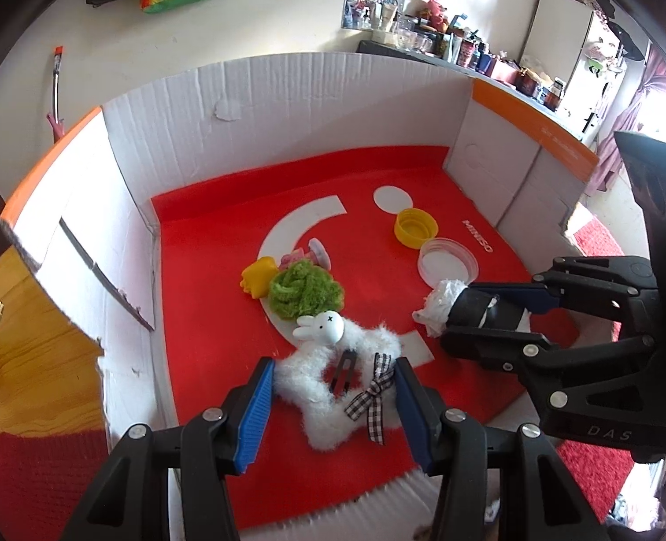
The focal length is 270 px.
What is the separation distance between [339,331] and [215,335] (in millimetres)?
68

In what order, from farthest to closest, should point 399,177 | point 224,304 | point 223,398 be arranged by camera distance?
point 399,177 > point 224,304 > point 223,398

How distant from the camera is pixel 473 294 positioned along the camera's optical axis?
0.129 m

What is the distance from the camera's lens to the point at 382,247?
0.585 ft

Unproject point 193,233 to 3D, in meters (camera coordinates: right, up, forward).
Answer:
(-0.097, 0.027, 0.170)

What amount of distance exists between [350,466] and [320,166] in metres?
0.196

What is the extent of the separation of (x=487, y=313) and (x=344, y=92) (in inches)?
6.59

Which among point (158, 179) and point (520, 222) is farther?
point (520, 222)

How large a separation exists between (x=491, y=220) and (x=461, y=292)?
0.119 meters

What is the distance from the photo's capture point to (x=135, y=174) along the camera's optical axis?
0.134 m

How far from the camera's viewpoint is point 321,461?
9.6 cm

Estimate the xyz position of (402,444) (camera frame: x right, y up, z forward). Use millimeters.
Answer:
(32, -78, 101)

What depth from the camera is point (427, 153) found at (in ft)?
0.734

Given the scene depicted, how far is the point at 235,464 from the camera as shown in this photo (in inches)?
2.27

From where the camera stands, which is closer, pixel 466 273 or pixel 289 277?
pixel 289 277

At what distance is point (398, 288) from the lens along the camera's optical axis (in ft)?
0.522

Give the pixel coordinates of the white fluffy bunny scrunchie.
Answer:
(329, 386)

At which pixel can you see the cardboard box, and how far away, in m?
(289, 100), 0.152 m

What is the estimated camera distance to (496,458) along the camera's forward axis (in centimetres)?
5.5
